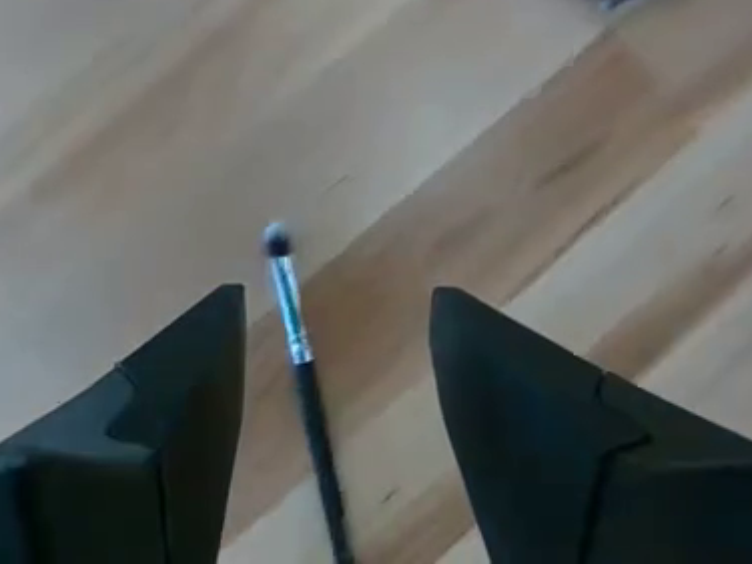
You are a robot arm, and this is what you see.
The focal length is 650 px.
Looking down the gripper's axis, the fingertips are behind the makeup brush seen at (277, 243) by 76 mm.
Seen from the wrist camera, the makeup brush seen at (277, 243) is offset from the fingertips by 14 mm left.
